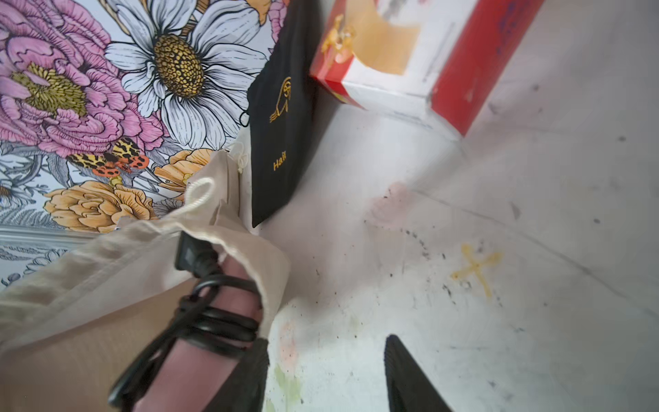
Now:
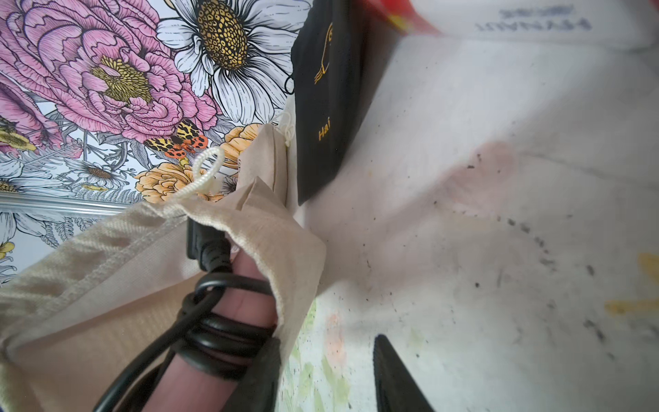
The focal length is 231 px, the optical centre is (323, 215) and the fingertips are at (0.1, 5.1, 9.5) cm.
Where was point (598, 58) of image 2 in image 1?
[441, 142]
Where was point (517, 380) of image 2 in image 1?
[414, 333]
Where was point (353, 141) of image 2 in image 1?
[305, 173]
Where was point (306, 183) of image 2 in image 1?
[260, 207]
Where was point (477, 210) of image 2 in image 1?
[390, 225]
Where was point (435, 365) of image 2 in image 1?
[368, 339]
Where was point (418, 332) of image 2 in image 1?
[355, 318]
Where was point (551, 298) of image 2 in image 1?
[428, 276]
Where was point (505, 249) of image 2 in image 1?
[405, 249]
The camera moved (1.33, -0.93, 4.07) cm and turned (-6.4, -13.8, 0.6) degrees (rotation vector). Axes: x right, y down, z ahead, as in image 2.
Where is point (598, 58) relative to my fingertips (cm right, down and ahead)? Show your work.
Same point in image 1: (441, 142)
Lens distortion: small
With the camera's turn undone = (441, 142) rotated by (6.4, 13.8, -0.6) degrees = (530, 94)
Disparity in x = 530 − 598 = -68 px
Pixels from centre = 530 − 323 = 207 px
Depth = (focal length × move right − pixels from centre × move ahead) ÷ disparity = (231 × 1.33 − 207 × 4.07) ÷ (-68) = (307.23 − 842.49) ÷ (-68) = -535.26 ÷ (-68) = 7.9 cm
Right of the camera ≈ 9.3 cm
Down from the camera ≈ -5.0 cm
Offset = (right, down, depth) − fingertips = (9.3, -5.0, 7.9) − (0.1, 5.1, 9.5) = (9.2, -10.1, -1.6) cm
Between the fingers? no
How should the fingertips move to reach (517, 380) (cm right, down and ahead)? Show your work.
Same point in image 1: (414, 333)
Lens distortion: small
With the camera's turn undone = (414, 333) rotated by (6.4, 13.8, -0.6) degrees = (481, 314)
Disparity in y = 314 − 380 = -66 px
Pixels from centre = 314 − 215 = 99 px
Depth = (focal length × move down − pixels from centre × move ahead) ÷ disparity = (231 × (-0.93) − 99 × 4.07) ÷ (-66) = (-214.83 − 402.93) ÷ (-66) = -617.76 ÷ (-66) = 9.4 cm
Right of the camera ≈ 7.9 cm
Down from the camera ≈ 6.3 cm
Offset = (right, down, depth) − fingertips = (7.9, 6.3, 9.4) − (0.1, 5.1, 9.5) = (7.8, 1.2, -0.1) cm
Between the fingers? no
